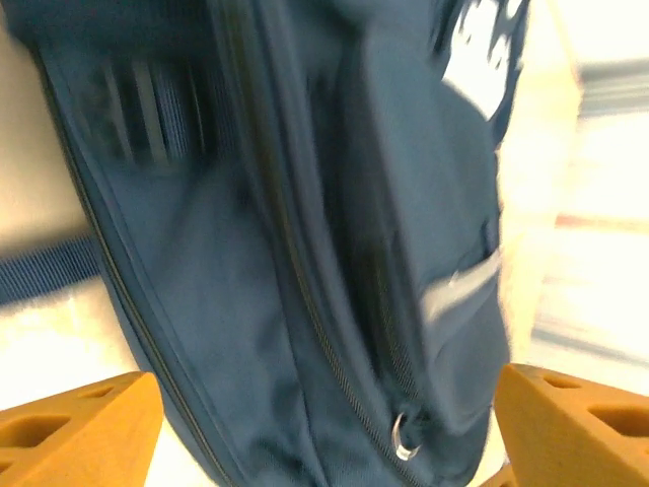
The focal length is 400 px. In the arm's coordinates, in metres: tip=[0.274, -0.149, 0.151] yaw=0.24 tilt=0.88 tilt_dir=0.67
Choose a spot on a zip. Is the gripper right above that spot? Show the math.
Zip: pixel (138, 322)
Where the gripper would land: (123, 293)
Offset right in the picture ≈ 0.006 m
Offset up in the picture ≈ -0.015 m
Picture right, in the arm's axes = (cos(yaw), sin(yaw)) = (cos(0.24), sin(0.24)) = (0.971, 0.238)
Picture up, in the arm's axes = (-sin(yaw), cos(yaw)) = (-0.238, 0.971)
Move = offset right × picture right + offset up × picture up = 0.006 × (0.971, 0.238) + (-0.015) × (-0.238, 0.971) = (0.009, -0.013) m
New position = tip + move = (0.274, -0.149) + (0.009, -0.013) = (0.283, -0.162) m
Length of the move = √(0.009² + (-0.013)²) = 0.016 m
Lined up (within 0.02 m)? 0.016 < 0.02, so yes
